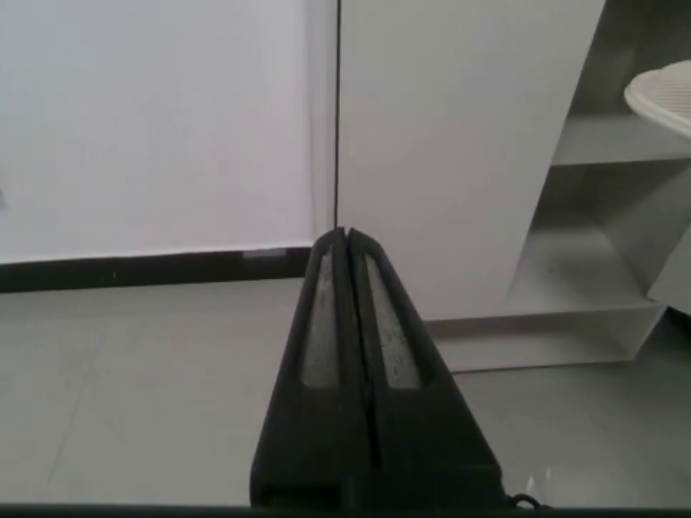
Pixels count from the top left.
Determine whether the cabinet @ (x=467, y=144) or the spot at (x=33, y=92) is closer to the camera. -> the cabinet @ (x=467, y=144)
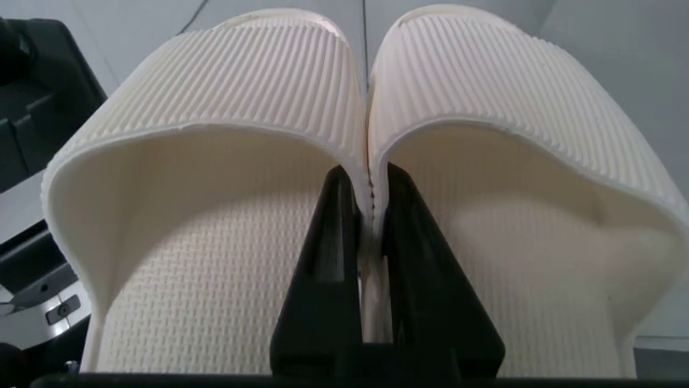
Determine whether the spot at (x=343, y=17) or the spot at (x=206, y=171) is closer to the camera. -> the spot at (x=206, y=171)
